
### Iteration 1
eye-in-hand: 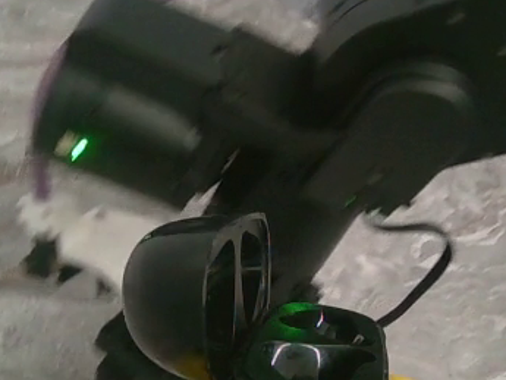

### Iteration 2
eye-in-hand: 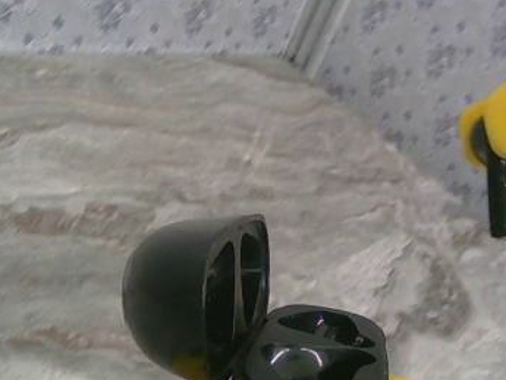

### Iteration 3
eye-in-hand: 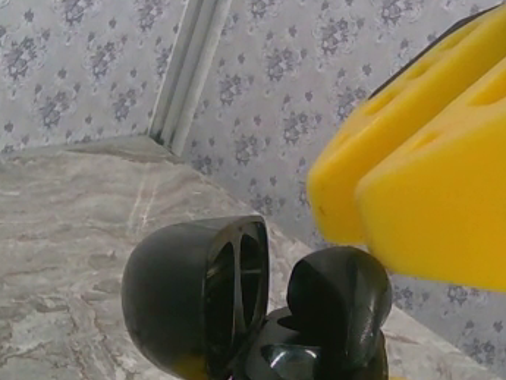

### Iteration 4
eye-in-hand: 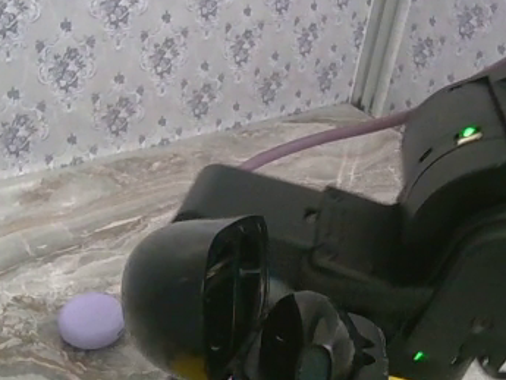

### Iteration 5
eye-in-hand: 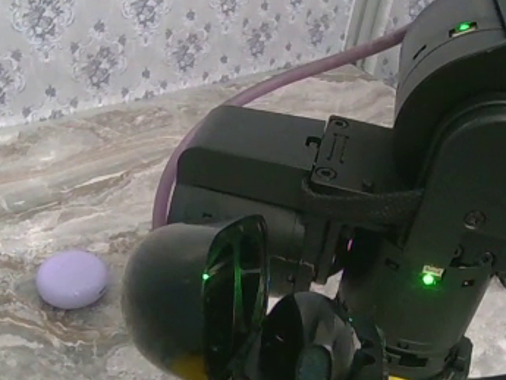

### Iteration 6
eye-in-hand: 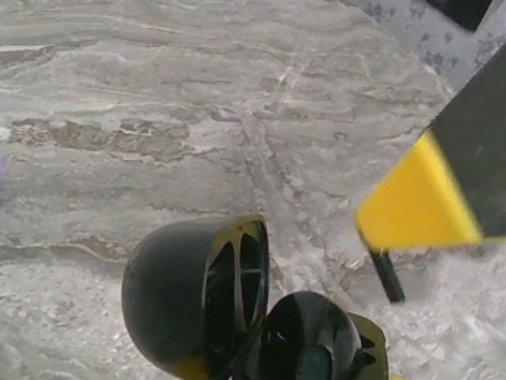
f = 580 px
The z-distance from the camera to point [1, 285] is 11 inches.
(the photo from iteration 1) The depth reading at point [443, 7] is 6 inches.
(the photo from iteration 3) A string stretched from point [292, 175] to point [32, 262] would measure 15 inches.
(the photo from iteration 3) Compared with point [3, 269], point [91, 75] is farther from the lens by 10 inches.
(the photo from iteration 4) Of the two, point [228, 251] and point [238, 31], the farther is point [238, 31].
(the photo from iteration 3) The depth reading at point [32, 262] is 20 inches.
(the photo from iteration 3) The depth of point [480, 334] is 27 inches.
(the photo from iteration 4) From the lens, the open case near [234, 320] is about 3 inches away.
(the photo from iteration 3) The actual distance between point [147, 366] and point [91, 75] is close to 16 inches.
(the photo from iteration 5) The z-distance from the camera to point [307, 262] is 8 inches.
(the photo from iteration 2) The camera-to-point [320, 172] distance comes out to 22 inches.
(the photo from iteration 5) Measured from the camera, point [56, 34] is 23 inches away.
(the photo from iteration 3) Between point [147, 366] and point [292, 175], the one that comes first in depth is point [147, 366].
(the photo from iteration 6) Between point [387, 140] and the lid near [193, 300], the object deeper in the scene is point [387, 140].
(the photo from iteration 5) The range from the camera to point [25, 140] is 23 inches.
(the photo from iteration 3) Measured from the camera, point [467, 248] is 3 inches away.
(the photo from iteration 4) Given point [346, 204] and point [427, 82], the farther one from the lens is point [427, 82].
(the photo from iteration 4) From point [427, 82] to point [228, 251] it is 34 inches.
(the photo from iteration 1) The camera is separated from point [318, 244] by 9 inches.
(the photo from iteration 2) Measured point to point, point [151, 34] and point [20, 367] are 18 inches apart.
